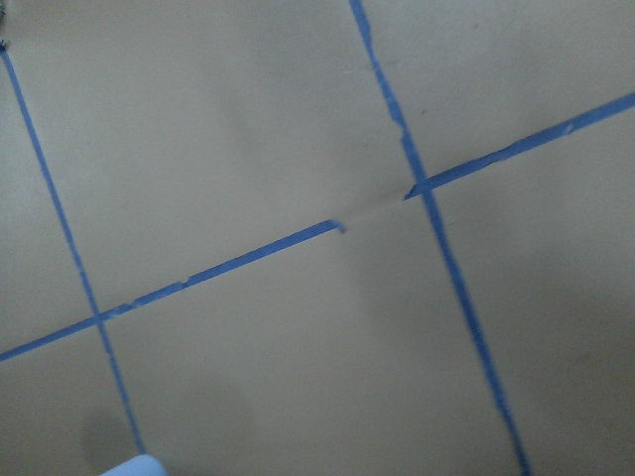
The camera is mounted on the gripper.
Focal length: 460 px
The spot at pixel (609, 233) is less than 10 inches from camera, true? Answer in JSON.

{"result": false}

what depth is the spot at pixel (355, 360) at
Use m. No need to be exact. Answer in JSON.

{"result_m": 0.42}

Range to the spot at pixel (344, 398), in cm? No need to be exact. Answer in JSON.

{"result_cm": 43}

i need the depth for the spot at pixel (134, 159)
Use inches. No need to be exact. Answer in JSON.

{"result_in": 19}

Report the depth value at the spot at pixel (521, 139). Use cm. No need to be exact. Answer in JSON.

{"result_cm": 36}

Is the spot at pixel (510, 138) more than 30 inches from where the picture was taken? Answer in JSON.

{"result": false}

